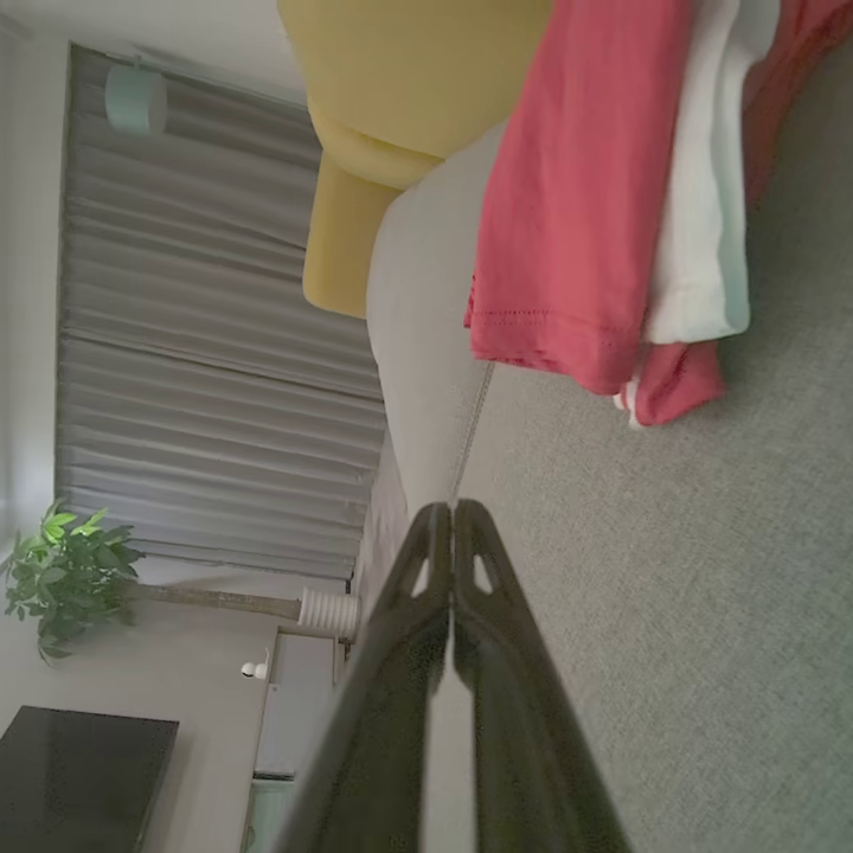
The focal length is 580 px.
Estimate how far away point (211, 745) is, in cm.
281.9
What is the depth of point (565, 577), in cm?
24.4
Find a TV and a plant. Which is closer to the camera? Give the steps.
TV: at (63, 789), depth: about 238.7 cm
Plant: at (69, 570), depth: about 309.6 cm
Depths: 238.7 < 309.6
Answer: TV
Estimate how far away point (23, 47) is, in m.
2.902
